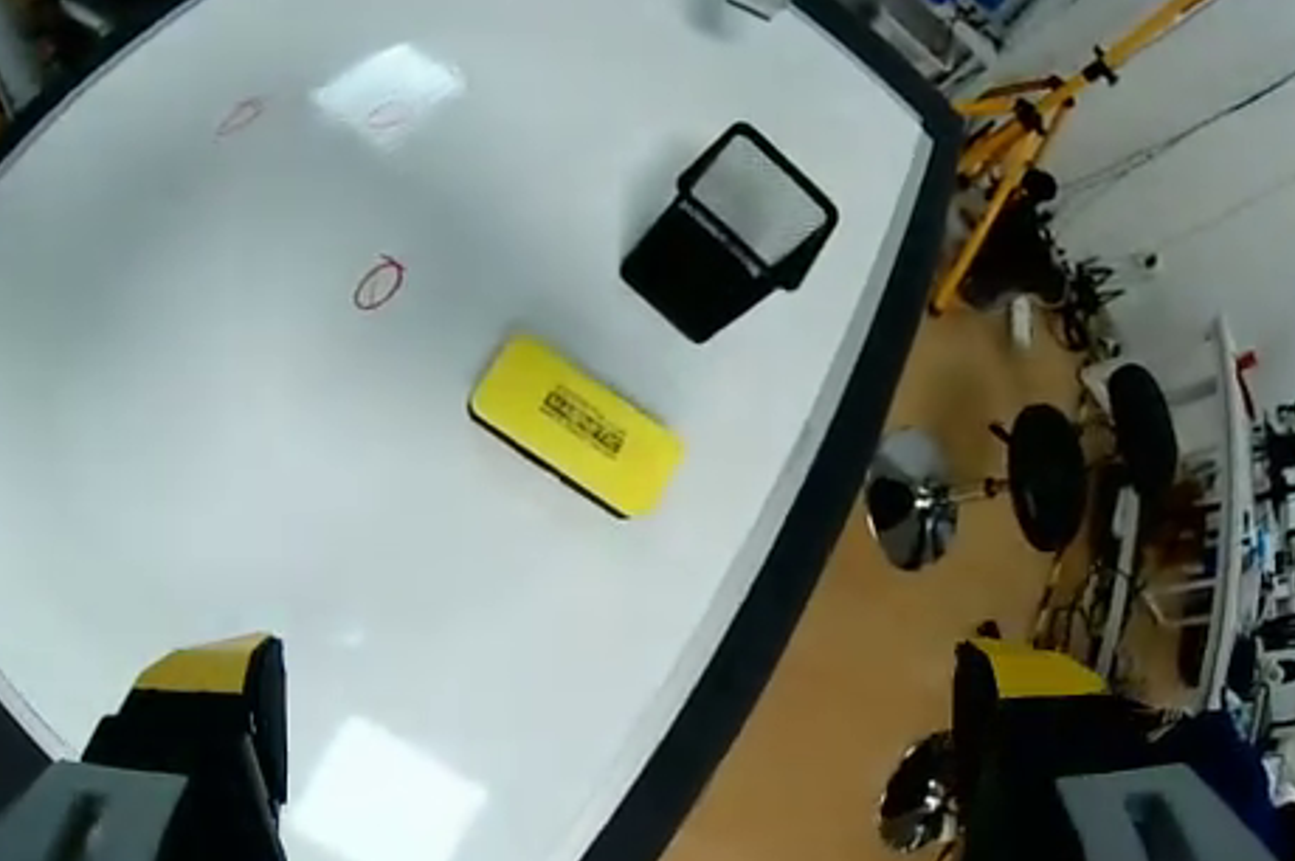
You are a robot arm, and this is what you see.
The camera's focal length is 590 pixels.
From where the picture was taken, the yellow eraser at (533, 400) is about 29.6 centimeters away.
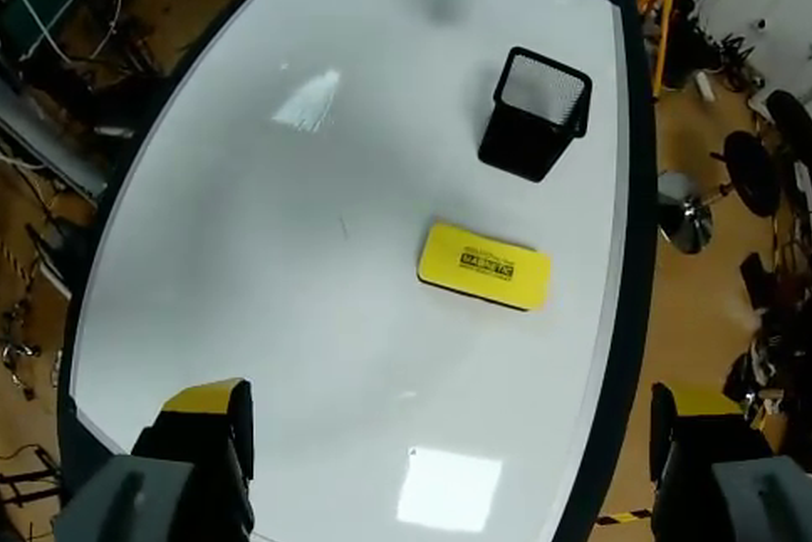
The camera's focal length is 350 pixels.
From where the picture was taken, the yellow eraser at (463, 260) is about 29.2 centimeters away.
